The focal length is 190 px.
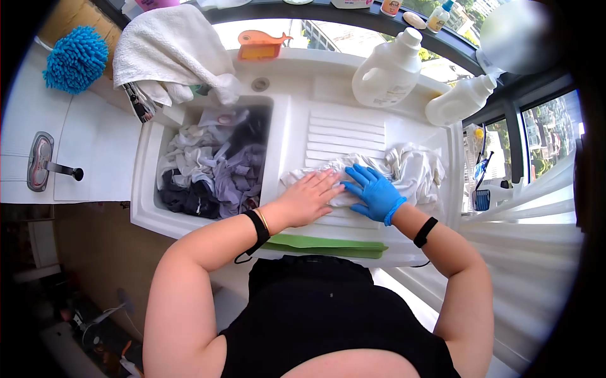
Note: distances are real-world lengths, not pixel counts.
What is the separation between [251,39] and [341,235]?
0.597 metres

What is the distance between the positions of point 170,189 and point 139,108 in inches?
15.58

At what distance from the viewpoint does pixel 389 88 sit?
40.8 cm

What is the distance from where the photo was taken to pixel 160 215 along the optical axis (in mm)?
563

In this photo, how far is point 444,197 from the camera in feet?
1.663

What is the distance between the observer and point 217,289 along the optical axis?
120.9cm

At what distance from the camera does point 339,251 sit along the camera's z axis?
18.96 inches

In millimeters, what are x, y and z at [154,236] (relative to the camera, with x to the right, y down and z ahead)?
(-1337, 510, 1467)

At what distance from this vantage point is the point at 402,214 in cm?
39.4

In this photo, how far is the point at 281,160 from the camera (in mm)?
536

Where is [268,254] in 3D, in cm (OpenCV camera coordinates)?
(-7.2, 20.6, 53.3)

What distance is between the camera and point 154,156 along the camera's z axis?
1.935ft

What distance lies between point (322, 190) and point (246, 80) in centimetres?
43.8

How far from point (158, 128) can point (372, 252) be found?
84.9 cm

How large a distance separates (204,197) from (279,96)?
413mm

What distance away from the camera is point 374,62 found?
14.18 inches

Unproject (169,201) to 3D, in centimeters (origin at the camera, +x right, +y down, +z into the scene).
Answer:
(-45.0, 6.6, 60.0)

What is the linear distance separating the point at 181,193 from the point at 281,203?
0.410m
